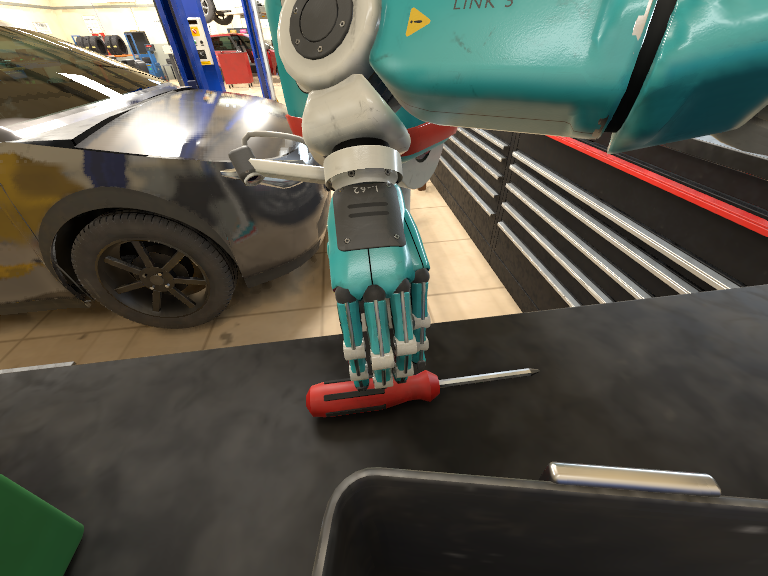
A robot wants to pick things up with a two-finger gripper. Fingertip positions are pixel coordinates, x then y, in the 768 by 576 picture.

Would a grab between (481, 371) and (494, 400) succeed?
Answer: Yes

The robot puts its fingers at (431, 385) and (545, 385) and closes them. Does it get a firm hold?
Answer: No

